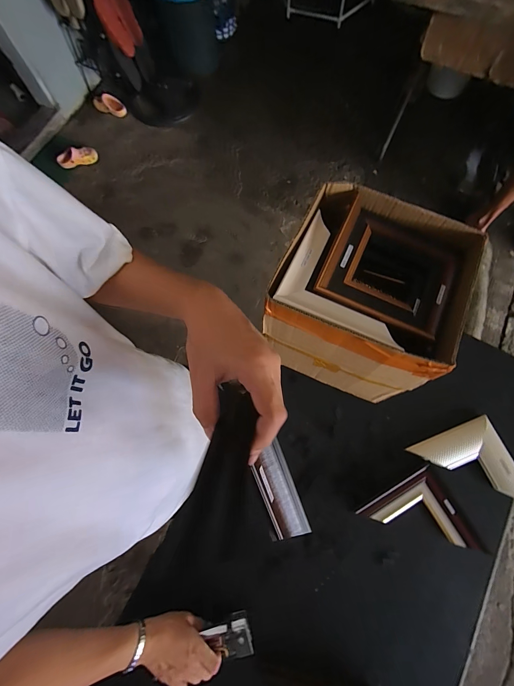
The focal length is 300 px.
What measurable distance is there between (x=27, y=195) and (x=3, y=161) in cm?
2.4

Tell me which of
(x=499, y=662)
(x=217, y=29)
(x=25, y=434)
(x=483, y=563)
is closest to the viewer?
(x=25, y=434)

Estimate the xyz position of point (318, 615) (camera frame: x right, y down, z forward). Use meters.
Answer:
(0.118, 0.509, 0.527)

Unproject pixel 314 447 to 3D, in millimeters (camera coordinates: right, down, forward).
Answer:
(128, 228, 633)

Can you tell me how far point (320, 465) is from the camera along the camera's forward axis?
619 mm

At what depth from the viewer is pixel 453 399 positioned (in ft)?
2.161

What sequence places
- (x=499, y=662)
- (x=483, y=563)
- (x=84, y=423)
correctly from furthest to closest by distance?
(x=499, y=662) > (x=483, y=563) > (x=84, y=423)

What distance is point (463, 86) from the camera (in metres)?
1.846

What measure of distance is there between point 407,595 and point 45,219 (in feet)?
2.602

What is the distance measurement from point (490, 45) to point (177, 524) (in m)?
1.882

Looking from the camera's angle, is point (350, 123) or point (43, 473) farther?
point (350, 123)

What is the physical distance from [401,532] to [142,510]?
500 mm

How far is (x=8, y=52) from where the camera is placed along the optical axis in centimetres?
184.0

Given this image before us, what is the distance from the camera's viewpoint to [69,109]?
6.616 ft

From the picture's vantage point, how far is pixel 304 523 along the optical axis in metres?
0.337

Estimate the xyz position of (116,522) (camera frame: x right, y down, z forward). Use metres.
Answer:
(-0.169, 0.218, 0.357)

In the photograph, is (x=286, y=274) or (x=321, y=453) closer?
(x=286, y=274)

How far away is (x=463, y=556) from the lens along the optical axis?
1.803 feet

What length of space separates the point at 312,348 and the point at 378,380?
0.131 meters

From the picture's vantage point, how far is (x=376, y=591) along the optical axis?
0.544 meters

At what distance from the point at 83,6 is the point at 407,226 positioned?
220.6 cm

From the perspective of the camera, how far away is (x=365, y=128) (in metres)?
1.790

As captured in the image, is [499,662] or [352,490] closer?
[352,490]
